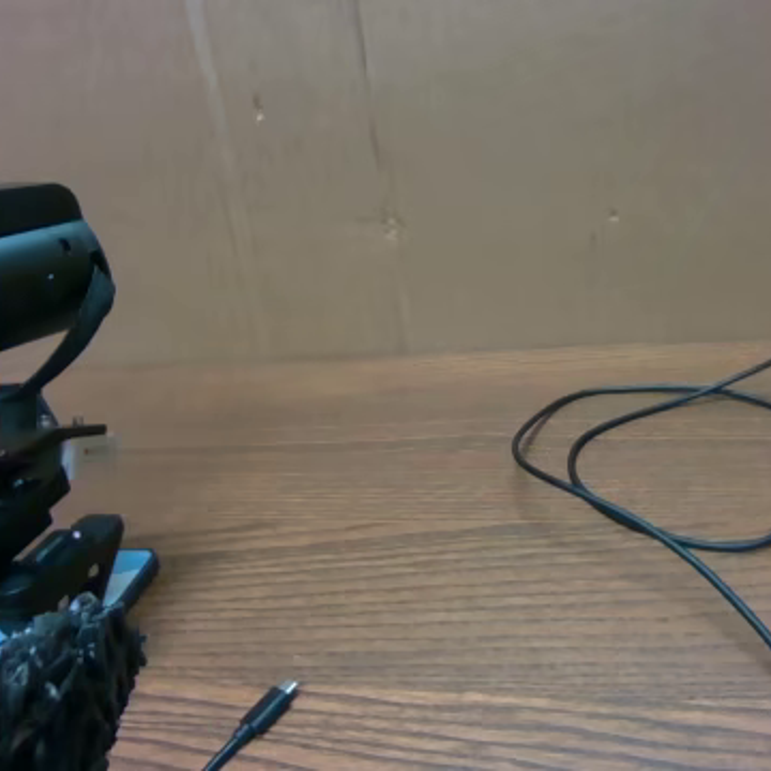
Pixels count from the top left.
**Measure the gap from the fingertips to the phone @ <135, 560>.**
Around 35.3 cm to the phone @ <135, 560>.

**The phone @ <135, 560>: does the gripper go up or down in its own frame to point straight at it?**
It's down.

